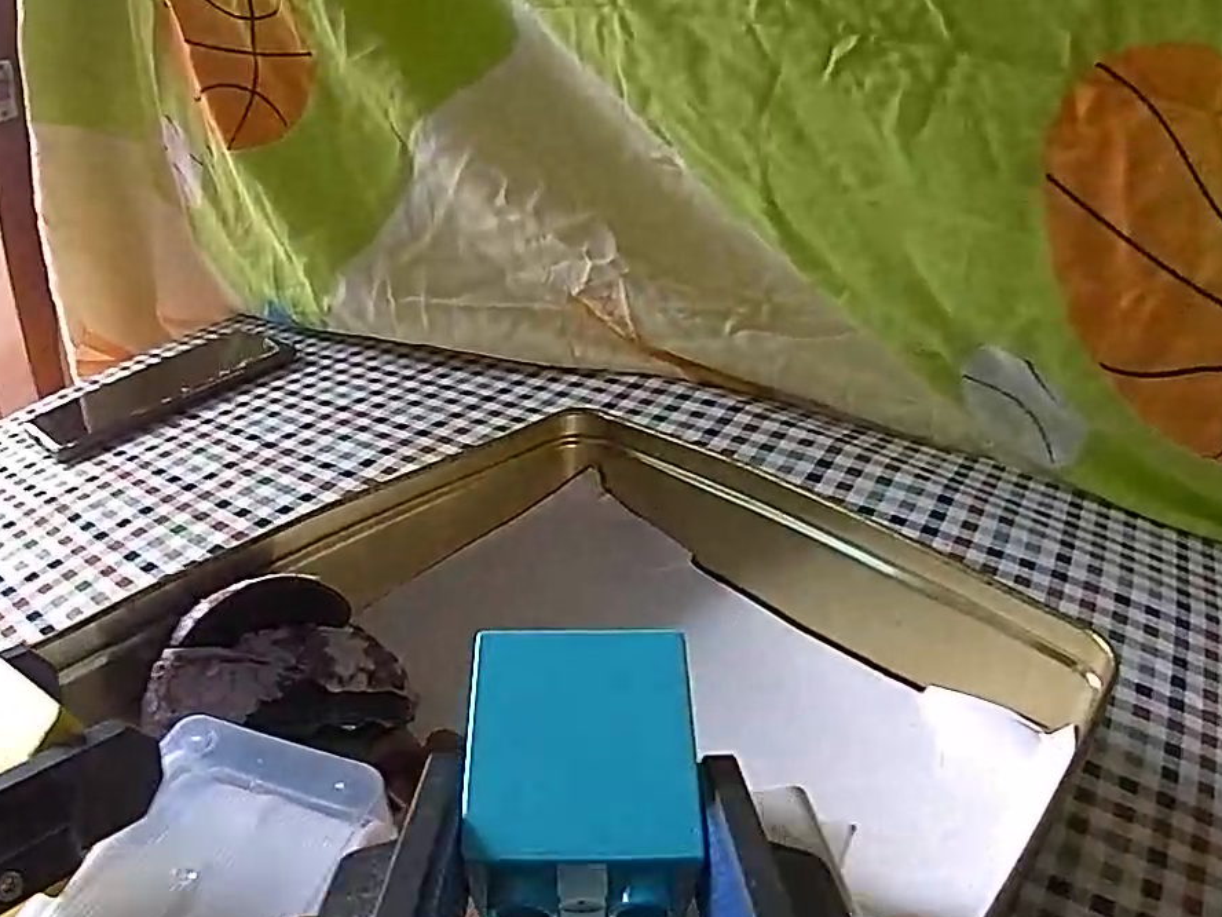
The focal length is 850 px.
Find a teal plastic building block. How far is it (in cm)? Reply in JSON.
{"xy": [581, 764], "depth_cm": 11.1}
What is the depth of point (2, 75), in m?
0.486
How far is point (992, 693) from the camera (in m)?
0.218
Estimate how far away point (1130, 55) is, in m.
0.215
